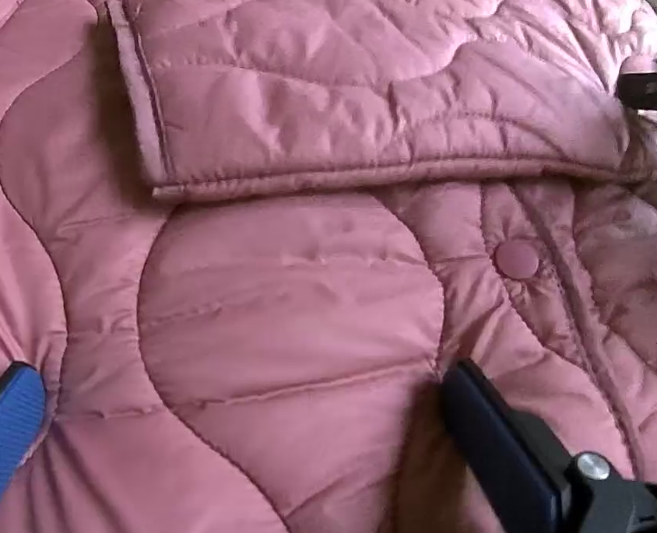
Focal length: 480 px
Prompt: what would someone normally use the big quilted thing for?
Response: wearing to keep warm

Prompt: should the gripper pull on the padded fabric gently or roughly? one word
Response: gently

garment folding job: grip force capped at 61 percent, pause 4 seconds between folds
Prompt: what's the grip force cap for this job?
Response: the grip force is capped at 61 percent.

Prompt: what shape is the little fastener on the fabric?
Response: round, like a flat disc

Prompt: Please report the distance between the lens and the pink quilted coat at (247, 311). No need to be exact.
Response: about 11 centimeters

